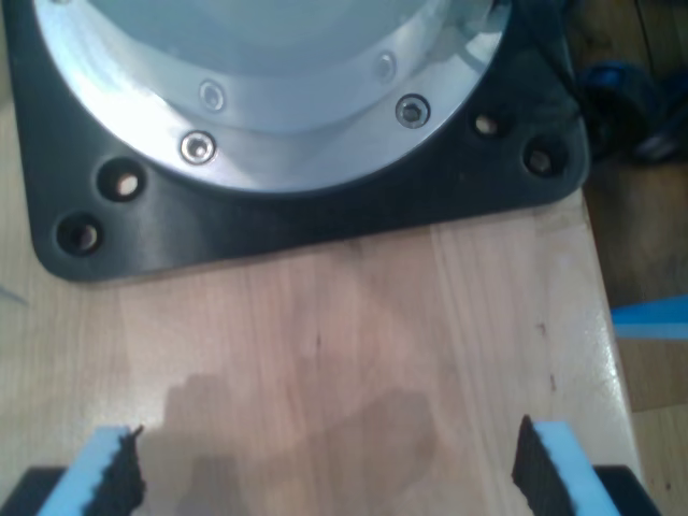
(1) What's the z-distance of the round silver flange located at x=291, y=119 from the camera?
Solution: 12.3 centimeters from the camera.
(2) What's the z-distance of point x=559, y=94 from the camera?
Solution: 18.3 centimeters from the camera.
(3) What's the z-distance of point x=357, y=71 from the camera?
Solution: 10.9 centimeters from the camera.
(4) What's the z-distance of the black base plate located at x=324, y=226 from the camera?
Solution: 16.5 centimeters from the camera.
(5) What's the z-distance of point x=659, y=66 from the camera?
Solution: 103.7 centimeters from the camera.
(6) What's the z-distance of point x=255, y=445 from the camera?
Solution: 17.6 centimeters from the camera.
